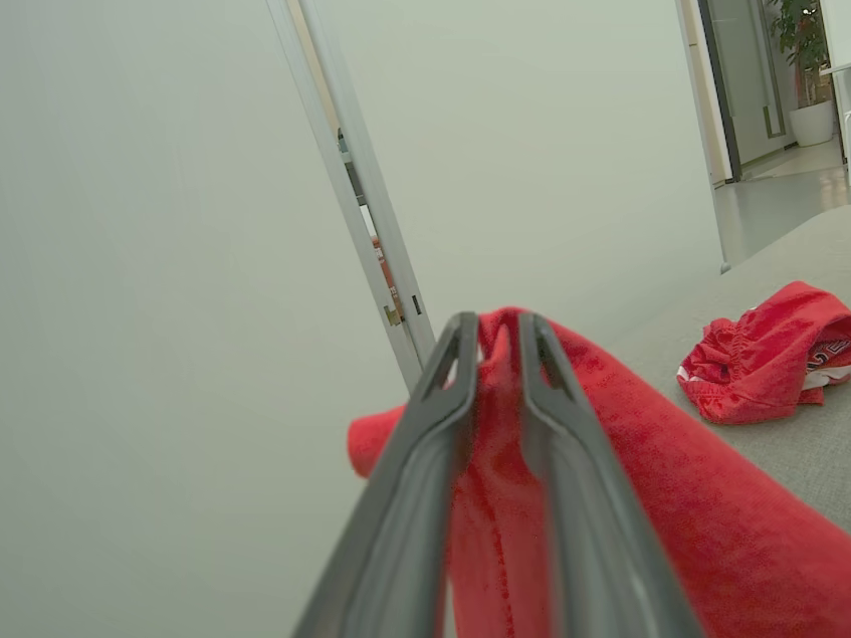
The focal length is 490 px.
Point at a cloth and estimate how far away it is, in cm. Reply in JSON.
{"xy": [761, 364], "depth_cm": 45.9}
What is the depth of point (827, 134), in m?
4.259
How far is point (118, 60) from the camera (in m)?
0.604
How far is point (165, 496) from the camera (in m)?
0.644
